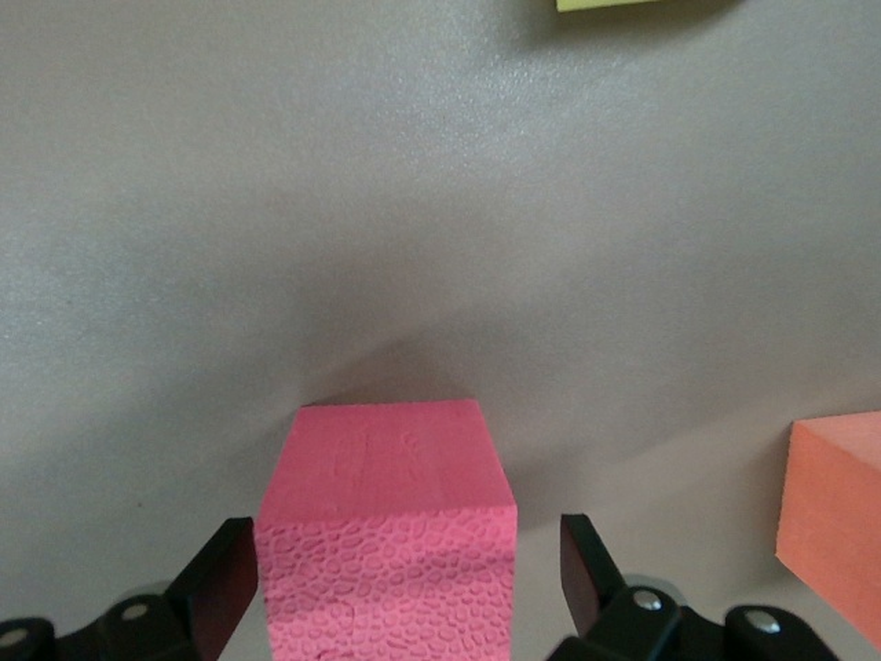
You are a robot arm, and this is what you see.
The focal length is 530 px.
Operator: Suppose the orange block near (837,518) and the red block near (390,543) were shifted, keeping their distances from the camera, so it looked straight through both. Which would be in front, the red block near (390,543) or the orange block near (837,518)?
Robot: The red block.
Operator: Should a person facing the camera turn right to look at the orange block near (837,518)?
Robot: No.
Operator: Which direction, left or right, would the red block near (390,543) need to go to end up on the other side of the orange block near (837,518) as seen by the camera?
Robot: Right.
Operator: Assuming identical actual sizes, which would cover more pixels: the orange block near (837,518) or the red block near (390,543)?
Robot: The red block.
